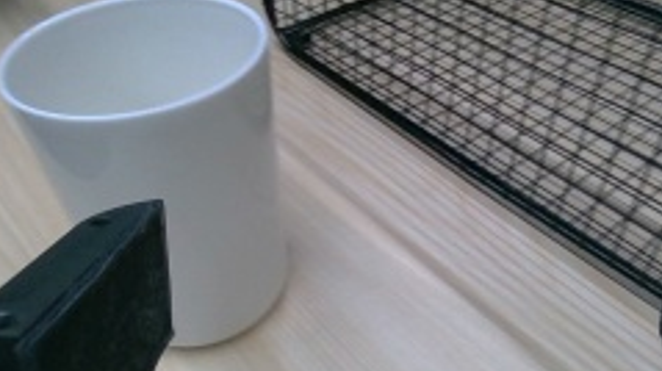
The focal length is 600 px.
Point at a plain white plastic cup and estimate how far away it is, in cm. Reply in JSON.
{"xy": [131, 81], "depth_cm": 20.4}
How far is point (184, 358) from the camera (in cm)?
20.9
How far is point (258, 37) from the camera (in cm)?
17.4
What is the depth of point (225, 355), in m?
0.210
